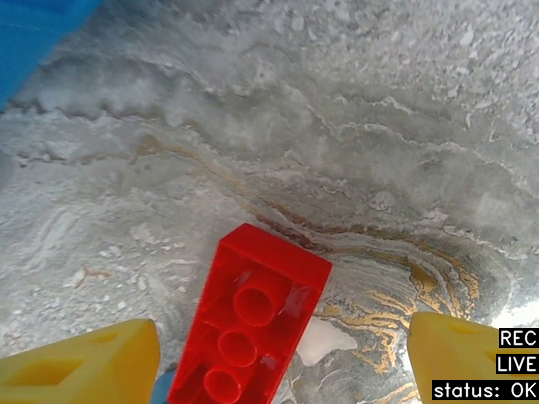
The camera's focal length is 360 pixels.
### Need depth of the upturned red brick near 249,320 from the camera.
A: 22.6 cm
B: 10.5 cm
B

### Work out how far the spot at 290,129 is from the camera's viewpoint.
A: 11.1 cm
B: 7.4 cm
A

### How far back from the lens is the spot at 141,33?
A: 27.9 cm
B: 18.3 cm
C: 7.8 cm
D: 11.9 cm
D

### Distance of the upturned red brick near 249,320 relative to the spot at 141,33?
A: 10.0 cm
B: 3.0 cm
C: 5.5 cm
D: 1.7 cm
A

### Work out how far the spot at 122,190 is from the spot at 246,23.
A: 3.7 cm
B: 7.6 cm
B

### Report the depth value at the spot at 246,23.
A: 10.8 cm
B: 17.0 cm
A

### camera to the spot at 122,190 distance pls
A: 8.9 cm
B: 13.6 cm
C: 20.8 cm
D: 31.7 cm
B

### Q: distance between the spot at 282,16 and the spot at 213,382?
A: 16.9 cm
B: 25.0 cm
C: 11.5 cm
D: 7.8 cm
C

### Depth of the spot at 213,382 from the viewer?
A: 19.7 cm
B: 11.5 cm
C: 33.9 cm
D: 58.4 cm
B

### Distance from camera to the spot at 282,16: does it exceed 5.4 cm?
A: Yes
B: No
A

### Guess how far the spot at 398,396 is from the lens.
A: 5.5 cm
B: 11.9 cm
B

